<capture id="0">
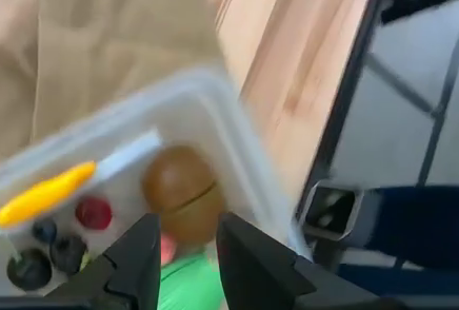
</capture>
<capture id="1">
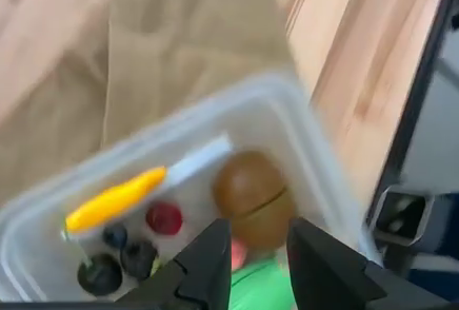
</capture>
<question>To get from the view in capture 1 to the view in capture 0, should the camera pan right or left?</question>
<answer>right</answer>
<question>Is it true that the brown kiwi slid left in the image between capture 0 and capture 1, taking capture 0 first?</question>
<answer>no</answer>
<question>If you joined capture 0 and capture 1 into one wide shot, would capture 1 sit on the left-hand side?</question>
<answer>yes</answer>
